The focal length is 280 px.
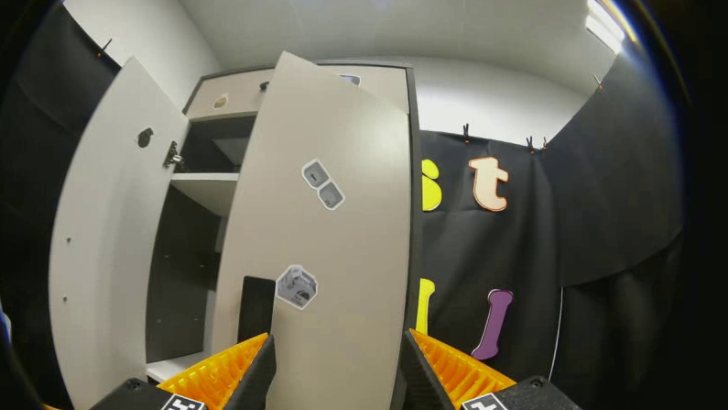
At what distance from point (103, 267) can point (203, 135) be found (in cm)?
46.3

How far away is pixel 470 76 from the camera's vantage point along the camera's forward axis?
139.8 centimetres

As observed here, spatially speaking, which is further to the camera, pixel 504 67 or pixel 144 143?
pixel 504 67

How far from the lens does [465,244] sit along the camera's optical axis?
822 mm

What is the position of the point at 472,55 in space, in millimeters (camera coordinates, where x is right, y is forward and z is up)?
(785, 1482, 1202)

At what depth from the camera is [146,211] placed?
0.443 meters

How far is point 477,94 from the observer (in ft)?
4.300

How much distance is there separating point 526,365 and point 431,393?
3.188 ft

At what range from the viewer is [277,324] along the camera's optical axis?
267 mm

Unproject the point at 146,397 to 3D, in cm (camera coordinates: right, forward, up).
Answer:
(-7.2, 4.5, -7.1)

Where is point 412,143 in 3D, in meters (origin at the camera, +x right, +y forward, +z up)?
(0.086, 0.470, 0.123)

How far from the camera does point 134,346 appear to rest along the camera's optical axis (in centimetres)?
34.9

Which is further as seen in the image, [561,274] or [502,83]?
[502,83]

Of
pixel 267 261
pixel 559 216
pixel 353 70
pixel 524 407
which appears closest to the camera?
pixel 524 407

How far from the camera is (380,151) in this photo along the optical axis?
41.7 centimetres

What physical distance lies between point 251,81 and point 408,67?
399mm

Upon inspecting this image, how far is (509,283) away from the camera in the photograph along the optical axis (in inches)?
31.14

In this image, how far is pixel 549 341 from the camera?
688 mm

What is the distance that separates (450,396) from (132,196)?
587 mm

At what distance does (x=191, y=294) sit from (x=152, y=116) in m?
0.541

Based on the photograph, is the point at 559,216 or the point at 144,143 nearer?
the point at 144,143

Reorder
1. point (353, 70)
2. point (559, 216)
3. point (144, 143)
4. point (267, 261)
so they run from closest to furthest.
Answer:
1. point (267, 261)
2. point (144, 143)
3. point (353, 70)
4. point (559, 216)

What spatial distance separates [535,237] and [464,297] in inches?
15.12
